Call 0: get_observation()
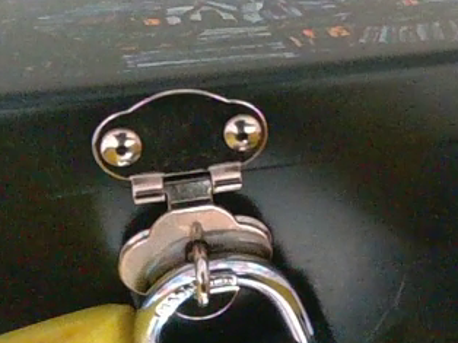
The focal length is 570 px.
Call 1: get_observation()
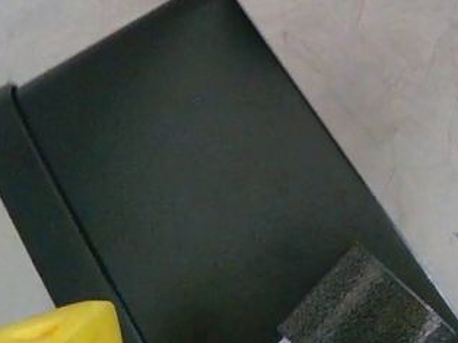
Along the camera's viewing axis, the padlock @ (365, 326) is 134 mm out.
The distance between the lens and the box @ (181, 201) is 158 mm.
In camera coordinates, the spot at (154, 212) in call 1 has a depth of 158 mm.
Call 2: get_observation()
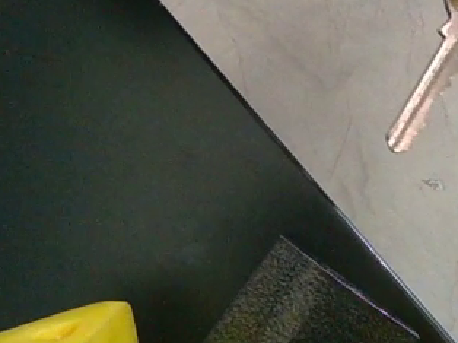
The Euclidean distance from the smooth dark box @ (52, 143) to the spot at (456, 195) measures 218 mm.
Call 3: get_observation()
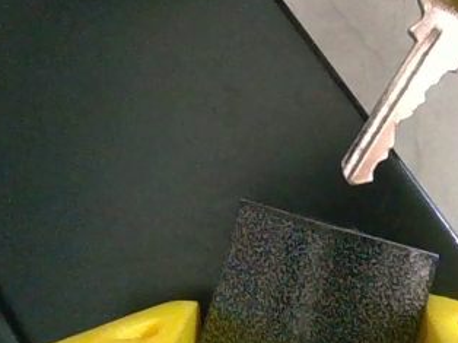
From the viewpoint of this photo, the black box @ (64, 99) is 104 mm away.
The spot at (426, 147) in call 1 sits 321 mm from the camera.
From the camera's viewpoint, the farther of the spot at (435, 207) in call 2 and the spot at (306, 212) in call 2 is the spot at (435, 207) in call 2.
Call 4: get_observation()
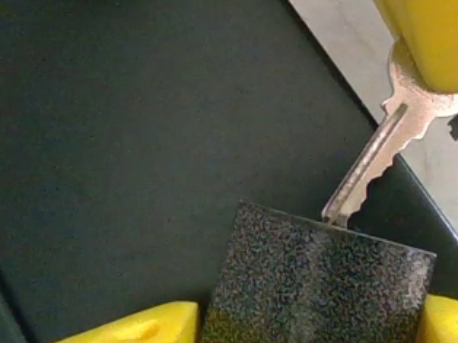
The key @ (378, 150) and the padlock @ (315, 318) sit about 28 mm from each other.
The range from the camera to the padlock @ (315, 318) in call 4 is 84 mm.
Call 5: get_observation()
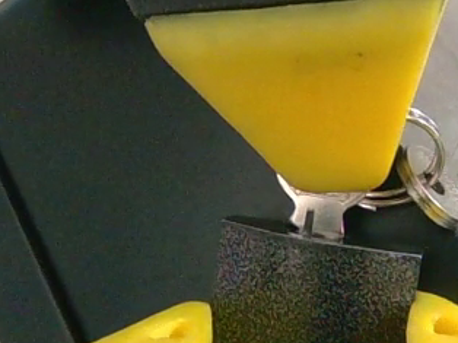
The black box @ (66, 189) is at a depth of 125 mm.
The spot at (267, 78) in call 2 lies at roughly 300 mm from the camera.
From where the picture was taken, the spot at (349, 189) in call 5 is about 91 mm away.
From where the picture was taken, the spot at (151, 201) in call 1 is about 159 mm away.
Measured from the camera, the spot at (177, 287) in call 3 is 98 mm away.
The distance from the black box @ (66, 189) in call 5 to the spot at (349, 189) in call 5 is 63 mm.
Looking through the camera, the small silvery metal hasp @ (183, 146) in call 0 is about 80 mm away.
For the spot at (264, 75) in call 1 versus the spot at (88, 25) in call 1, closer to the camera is the spot at (264, 75) in call 1.
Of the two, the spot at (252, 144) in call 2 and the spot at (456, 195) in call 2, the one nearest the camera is the spot at (252, 144) in call 2.
